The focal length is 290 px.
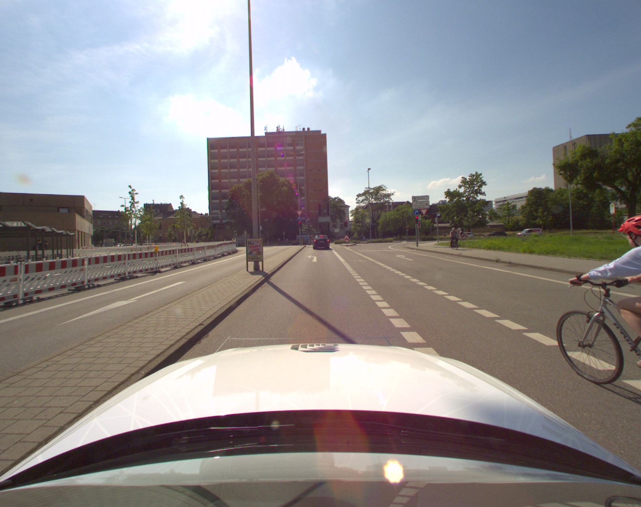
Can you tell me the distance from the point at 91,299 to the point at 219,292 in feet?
11.9

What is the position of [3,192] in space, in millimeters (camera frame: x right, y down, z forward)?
(-35822, -6719, 31301)

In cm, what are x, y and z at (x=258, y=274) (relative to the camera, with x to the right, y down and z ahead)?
(-220, 72, 1031)

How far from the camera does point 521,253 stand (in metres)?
17.7

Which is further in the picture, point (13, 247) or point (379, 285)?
point (13, 247)

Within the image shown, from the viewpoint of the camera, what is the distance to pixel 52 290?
857 centimetres

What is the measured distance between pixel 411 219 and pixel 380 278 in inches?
2285

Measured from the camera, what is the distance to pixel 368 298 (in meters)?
6.99

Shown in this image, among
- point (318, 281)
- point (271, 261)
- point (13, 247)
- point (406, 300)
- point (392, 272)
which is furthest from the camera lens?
point (13, 247)

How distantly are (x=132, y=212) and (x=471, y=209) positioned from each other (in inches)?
2703

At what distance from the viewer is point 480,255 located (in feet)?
57.5

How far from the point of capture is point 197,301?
20.3ft

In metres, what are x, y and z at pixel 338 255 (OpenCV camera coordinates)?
(1.26, 0.08, 21.37)

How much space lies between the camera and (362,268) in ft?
42.6

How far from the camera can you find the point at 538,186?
71.2 meters

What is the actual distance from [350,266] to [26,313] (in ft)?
35.5

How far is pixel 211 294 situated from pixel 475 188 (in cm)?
7474

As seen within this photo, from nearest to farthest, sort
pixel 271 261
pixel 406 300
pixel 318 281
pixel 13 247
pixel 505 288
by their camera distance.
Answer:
pixel 406 300
pixel 505 288
pixel 318 281
pixel 271 261
pixel 13 247

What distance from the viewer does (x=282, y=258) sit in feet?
57.5

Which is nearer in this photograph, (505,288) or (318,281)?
(505,288)

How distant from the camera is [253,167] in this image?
1146cm

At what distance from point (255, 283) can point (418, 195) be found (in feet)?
83.6
